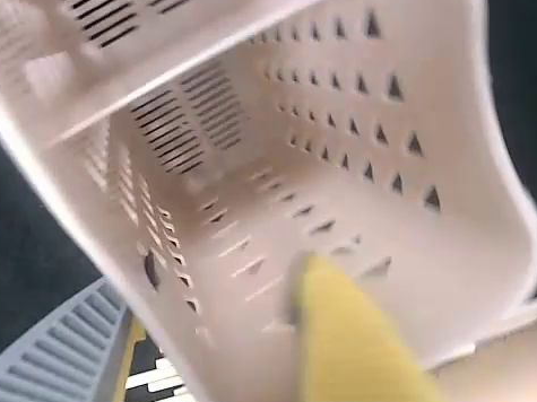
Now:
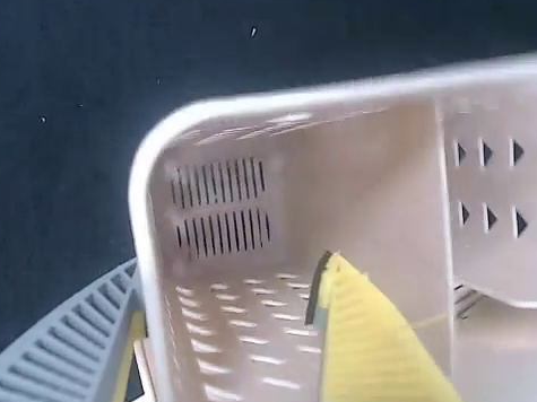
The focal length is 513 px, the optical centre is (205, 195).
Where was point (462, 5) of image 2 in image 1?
out of view
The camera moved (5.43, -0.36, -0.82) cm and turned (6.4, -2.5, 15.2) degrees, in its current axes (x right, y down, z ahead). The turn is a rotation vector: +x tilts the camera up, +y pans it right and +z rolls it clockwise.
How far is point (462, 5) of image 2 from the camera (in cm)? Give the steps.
In image 1: out of view, so can't triangulate
Estimated depth ≈ 26.3 cm
